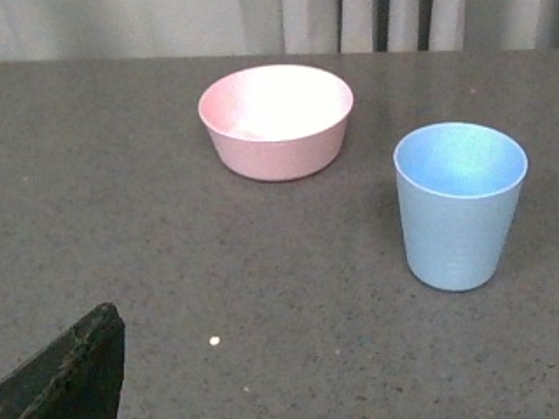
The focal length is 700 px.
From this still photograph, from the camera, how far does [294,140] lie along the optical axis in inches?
19.86

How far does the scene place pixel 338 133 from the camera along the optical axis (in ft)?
1.74

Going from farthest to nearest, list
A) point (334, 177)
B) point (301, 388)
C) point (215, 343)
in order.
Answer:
point (334, 177) → point (215, 343) → point (301, 388)

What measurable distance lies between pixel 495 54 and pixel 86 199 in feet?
1.41

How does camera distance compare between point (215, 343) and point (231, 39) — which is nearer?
point (215, 343)

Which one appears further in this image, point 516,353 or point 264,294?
point 264,294

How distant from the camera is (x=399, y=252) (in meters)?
0.46

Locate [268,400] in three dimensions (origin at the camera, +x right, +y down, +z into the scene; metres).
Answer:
(-0.005, 0.099, 0.372)

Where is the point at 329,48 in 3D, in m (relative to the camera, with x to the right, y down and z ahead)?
(0.052, -0.169, 0.716)

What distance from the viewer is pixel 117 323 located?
101 millimetres

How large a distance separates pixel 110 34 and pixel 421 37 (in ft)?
1.07

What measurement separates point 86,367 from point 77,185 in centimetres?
48.1

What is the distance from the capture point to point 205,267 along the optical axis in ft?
1.51

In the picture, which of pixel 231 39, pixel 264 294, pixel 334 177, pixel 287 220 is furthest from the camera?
pixel 231 39

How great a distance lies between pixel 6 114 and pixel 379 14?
0.37 metres

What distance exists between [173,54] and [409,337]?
45.9 cm

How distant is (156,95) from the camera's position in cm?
67.1

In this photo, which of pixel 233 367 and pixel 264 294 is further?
pixel 264 294

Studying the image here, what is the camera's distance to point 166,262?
0.47 meters

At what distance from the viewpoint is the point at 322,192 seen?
0.52 meters

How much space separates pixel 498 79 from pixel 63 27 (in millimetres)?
448

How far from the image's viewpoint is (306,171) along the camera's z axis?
533 mm

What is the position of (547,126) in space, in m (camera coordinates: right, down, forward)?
(0.230, -0.071, 0.576)
